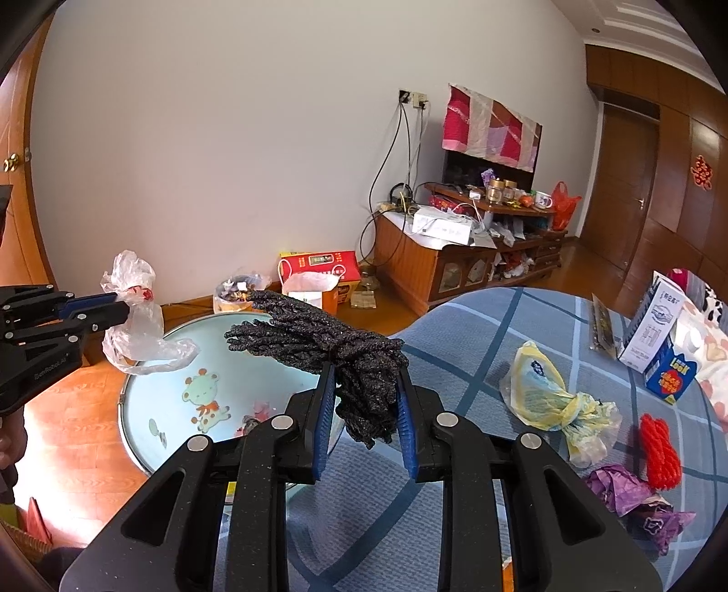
Operator: Between the spot at pixel x=162, y=106 and the spot at pixel x=575, y=186, what's the distance in inches? Tell me briefly.
Robot: Close to 149.3 inches.
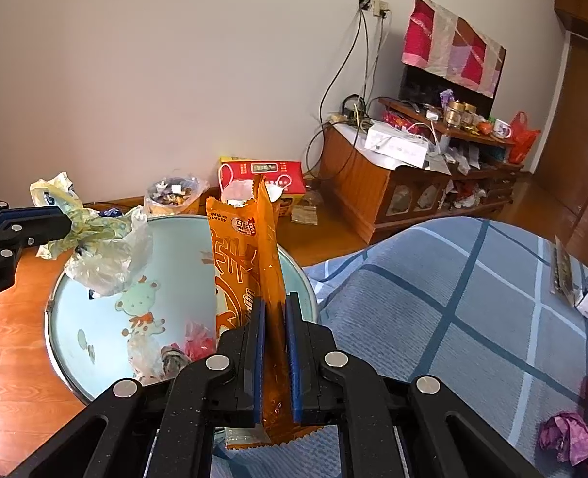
Operator: Between the spot at pixel x=485, y=16 and the spot at pixel x=479, y=126, what's the distance in inches? Tell me briefly.
Robot: Close to 39.6 inches.
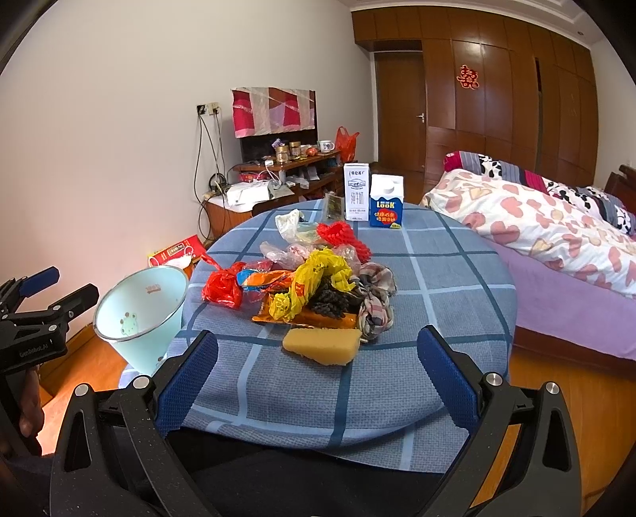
Operator: Between the spot at pixel x=162, y=111 and the spot at pixel x=149, y=132, what's the distance in inches? Tell me briefly.
Robot: Close to 6.3 inches.
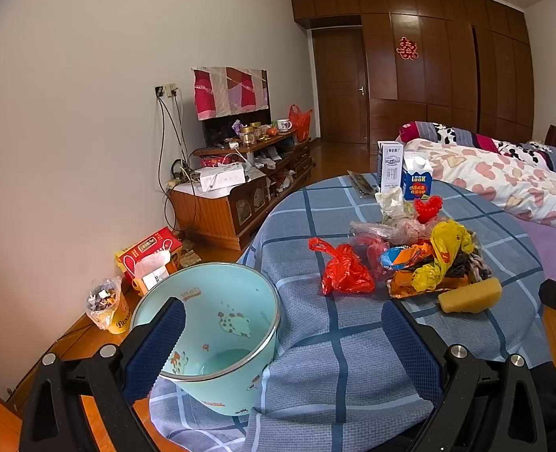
Operator: Between the spot at pixel x=332, y=121 and the spot at pixel x=287, y=61, what's the distance in inches? Tell me briefly.
Robot: Close to 57.8 inches.
